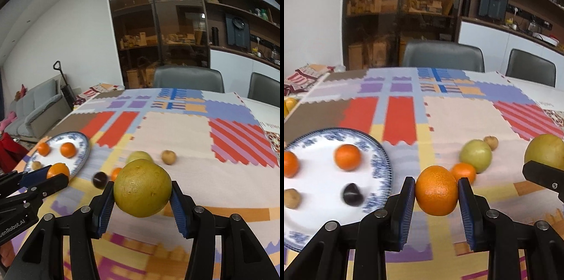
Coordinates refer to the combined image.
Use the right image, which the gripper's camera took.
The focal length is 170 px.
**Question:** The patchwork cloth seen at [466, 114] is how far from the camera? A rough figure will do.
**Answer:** The depth of the patchwork cloth seen at [466, 114] is 38 cm.

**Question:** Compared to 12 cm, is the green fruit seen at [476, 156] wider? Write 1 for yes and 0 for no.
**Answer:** 0

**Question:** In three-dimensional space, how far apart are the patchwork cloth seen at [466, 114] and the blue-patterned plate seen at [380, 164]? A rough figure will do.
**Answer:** The direct distance between the patchwork cloth seen at [466, 114] and the blue-patterned plate seen at [380, 164] works out to 23 cm.

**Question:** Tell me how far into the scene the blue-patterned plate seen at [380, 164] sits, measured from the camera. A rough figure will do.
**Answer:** In camera coordinates, the blue-patterned plate seen at [380, 164] has a depth of 23 cm.

